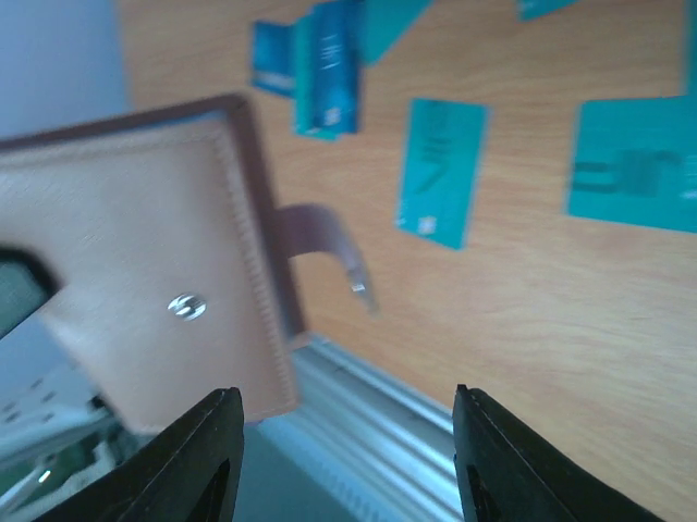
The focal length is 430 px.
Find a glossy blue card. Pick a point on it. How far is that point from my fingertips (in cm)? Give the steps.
Where the fingertips would meet: at (348, 409), depth ≈ 9.5 cm
Glossy blue card: at (272, 46), depth ≈ 34.7 cm
Ahead = object depth - fingertip depth = 34.7 - 9.5 = 25.2 cm
Right of the fingertips ≈ -6.0 cm
Down from the fingertips ≈ -20.7 cm
Straight-line distance = √(ahead² + right² + down²) = √(25.2² + (-6.0)² + (-20.7)²) = 33.2 cm
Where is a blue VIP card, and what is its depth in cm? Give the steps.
Pixel: (447, 129)
Edges: (432, 240), (450, 102)
Size in pixels = √((450 - 432)² + (240 - 102)²) = 139 px
Real size ≈ 8.3 cm
Distance from the camera = focal length · real size / size in pixels = 430 · 8.3 / 139 = 25.7 cm
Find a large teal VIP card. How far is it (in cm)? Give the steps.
Pixel: (633, 176)
Edges: (632, 100), (632, 223)
Size in pixels = 223 - 100 = 123 px
Real size ≈ 5.3 cm
Distance from the camera = focal length · real size / size in pixels = 430 · 5.3 / 123 = 18.5 cm
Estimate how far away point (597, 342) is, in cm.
21.4
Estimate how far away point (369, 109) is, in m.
0.29
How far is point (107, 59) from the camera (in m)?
0.63
